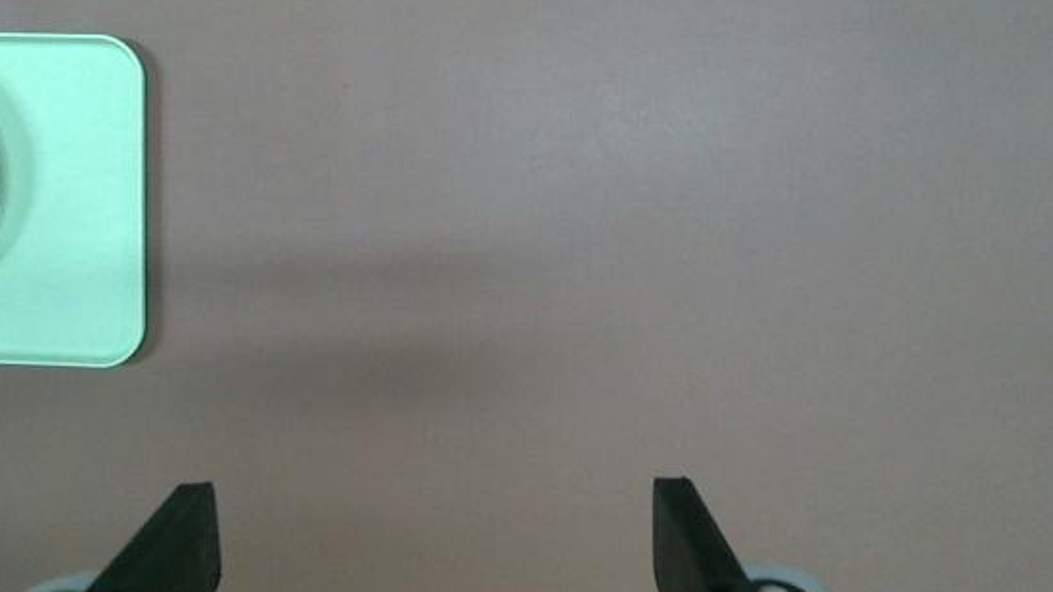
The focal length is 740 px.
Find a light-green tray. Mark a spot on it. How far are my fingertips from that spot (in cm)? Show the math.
Where the fingertips would meet: at (436, 491), depth ~ 16.4 cm
Light-green tray: at (48, 294), depth ~ 60.0 cm
Forward = object depth - fingertip depth = 60.0 - 16.4 = 43.6 cm
Right of the fingertips ~ -34.5 cm
Down from the fingertips ~ -0.1 cm
Total distance = sqrt(forward**2 + right**2 + down**2) = sqrt(43.6**2 + (-34.5)**2 + (-0.1)**2) = 55.6 cm
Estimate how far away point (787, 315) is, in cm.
58.1
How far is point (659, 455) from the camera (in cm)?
59.2
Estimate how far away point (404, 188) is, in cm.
58.7
